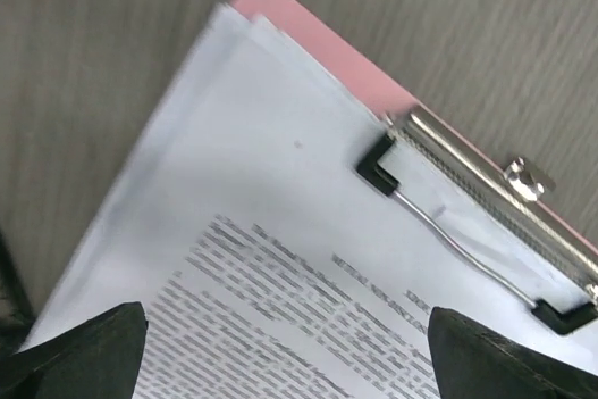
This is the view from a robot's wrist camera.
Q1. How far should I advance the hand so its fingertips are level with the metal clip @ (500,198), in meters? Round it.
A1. ~0.04 m

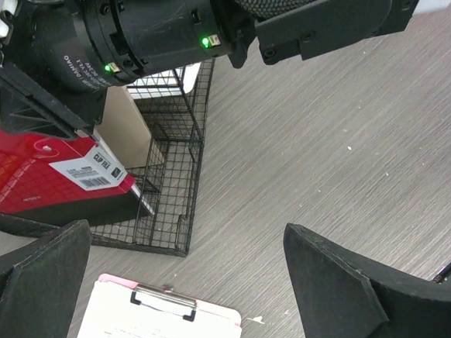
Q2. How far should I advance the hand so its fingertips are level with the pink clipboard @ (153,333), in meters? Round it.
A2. ~0.06 m

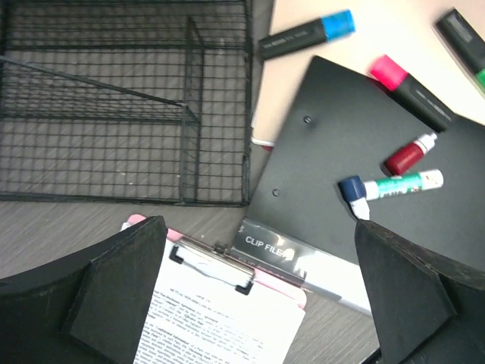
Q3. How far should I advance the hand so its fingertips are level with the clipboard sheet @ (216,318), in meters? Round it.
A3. ~0.03 m

